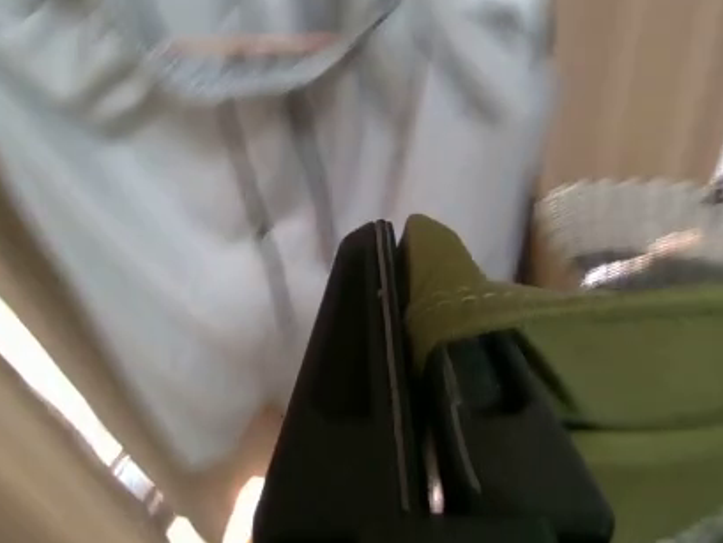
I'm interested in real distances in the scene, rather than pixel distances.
distance from pixel (144, 207) to pixel (205, 246) = 7 cm
measured depth of pixel (370, 170) = 41 cm
pixel (416, 36)–pixel (370, 170) distance = 10 cm
pixel (59, 345) rearward offset from pixel (490, 96) = 32 cm
depth of pixel (205, 246) = 52 cm
camera range to pixel (144, 207) = 52 cm
camera range to pixel (416, 36) = 34 cm
